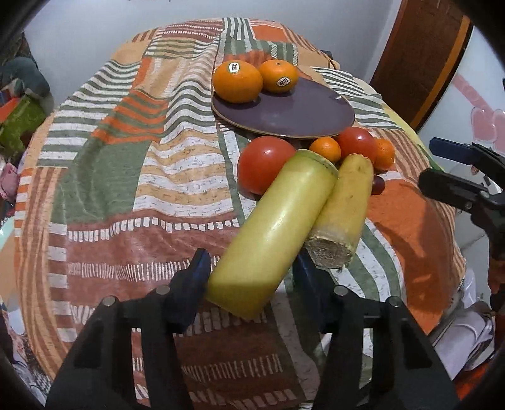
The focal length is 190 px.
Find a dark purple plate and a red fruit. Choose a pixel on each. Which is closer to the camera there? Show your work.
Dark purple plate: pixel (309, 111), depth ≈ 23.9 cm
Red fruit: pixel (264, 157), depth ≈ 13.4 cm
Depths: 13.4 < 23.9
Closer to the camera: red fruit
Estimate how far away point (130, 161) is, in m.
0.161
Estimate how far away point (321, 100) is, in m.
0.252
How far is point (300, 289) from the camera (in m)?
0.094
